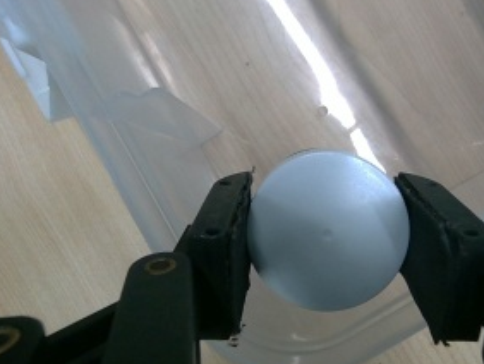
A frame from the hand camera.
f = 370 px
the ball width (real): 0.038 m
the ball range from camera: 0.086 m
